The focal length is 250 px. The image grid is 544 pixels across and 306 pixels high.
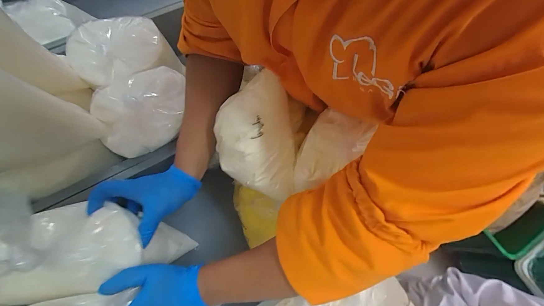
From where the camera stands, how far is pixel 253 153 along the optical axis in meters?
0.344

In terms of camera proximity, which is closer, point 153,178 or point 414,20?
point 414,20

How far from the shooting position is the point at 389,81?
186mm

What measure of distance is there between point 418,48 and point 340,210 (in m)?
0.150

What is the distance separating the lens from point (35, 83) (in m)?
0.387

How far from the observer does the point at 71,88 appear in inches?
18.42

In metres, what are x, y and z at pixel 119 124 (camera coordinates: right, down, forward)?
(-0.269, -0.050, 0.437)

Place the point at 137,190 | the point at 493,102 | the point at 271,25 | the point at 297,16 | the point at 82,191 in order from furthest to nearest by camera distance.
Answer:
the point at 82,191 > the point at 137,190 > the point at 271,25 > the point at 297,16 > the point at 493,102

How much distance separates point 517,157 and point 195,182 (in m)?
0.390

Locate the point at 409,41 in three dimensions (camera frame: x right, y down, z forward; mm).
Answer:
(87, -71, 156)

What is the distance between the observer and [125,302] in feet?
1.060

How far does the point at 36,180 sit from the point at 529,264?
139.1 cm

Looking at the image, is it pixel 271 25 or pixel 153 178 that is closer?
pixel 271 25

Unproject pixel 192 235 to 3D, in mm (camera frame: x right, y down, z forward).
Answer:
(-177, 186, 554)

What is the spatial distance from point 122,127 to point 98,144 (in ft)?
0.240

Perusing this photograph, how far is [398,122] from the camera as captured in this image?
0.210 metres

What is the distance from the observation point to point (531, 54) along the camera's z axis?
11.8 centimetres

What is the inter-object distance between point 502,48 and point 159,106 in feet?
1.484

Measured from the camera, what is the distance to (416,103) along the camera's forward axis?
191 mm

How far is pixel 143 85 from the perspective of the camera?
458 millimetres

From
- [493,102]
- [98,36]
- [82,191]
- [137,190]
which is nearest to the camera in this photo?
[493,102]

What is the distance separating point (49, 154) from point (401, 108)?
52.8cm

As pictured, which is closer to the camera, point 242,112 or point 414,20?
point 414,20
